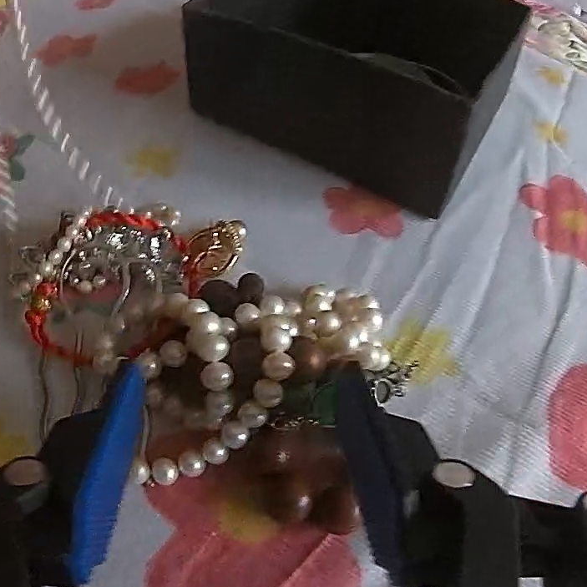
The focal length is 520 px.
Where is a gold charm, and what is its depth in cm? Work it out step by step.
Location: (215, 247)
Opposite edges: (185, 250), (243, 250)
Apparent size = 243 - 185 = 58 px
Real size ≈ 2.0 cm
Distance from the camera = focal length · real size / apparent size = 520 · 2.0 / 58 = 17.9 cm
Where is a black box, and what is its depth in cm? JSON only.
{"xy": [368, 67], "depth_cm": 16.5}
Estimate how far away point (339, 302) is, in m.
0.16
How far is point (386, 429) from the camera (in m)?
0.09
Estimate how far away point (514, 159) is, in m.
0.22
